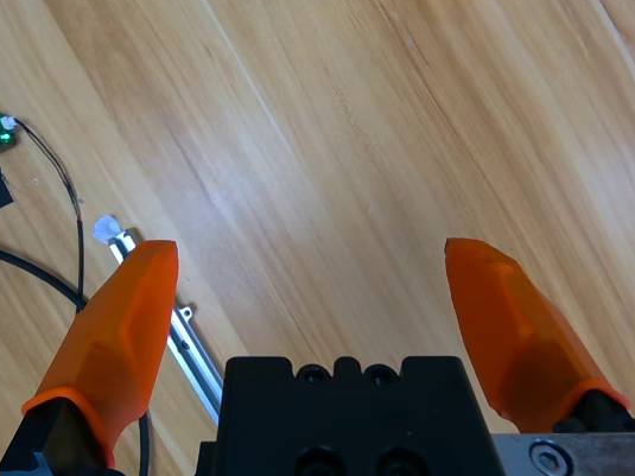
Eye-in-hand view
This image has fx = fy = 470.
more distant: the point at (249, 102) or the point at (100, 412): the point at (249, 102)
range to the point at (512, 448): 0.08m
the point at (620, 298) range from camera: 0.32m
measured depth of the point at (584, 173): 0.31m
the point at (165, 158) depth estimate: 0.30m
the point at (519, 26) z-depth: 0.30m
